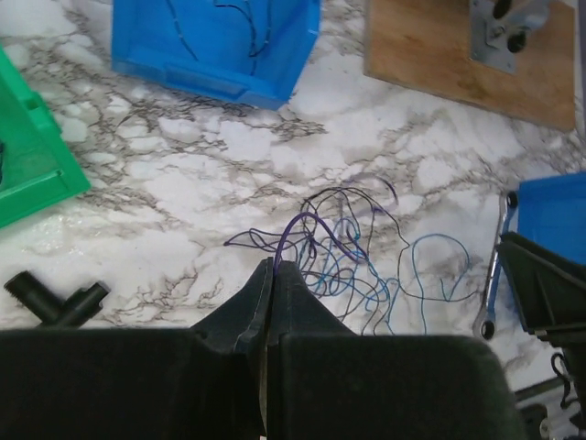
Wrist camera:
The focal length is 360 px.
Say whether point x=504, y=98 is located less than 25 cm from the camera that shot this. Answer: no
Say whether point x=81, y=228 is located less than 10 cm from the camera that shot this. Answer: no
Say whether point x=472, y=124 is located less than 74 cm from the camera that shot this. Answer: yes
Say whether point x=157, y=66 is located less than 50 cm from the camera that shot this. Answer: yes
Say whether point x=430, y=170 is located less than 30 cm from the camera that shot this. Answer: no
